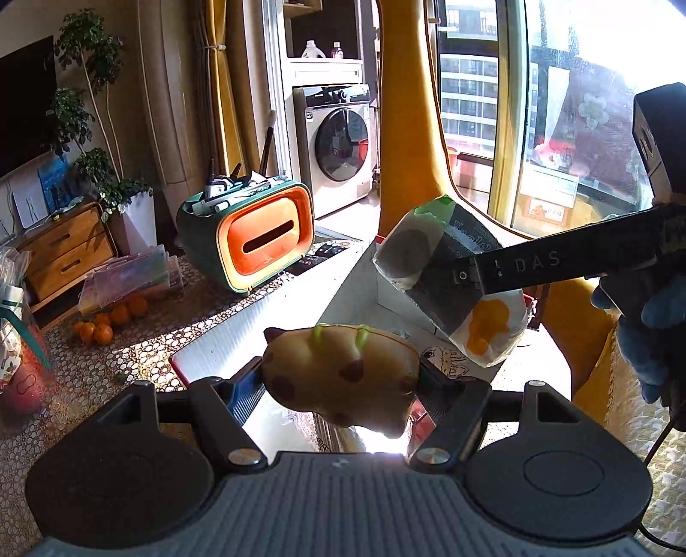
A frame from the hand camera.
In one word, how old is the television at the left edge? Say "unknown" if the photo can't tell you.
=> Unknown
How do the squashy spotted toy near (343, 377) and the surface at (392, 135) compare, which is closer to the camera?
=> squashy spotted toy near (343, 377)
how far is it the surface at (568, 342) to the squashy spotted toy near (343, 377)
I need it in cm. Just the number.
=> 79.1
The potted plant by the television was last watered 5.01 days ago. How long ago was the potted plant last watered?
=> 5.01 days ago
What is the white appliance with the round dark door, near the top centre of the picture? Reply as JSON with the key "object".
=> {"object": "washing machine"}
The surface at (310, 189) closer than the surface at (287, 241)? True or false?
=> False
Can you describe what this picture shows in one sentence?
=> A black gripper holds a brown-spotted, soft-looking object above a cluttered table in a sunlit living room, while a gloved hand at the right holds another black gripper device with a patterned packet at its end.
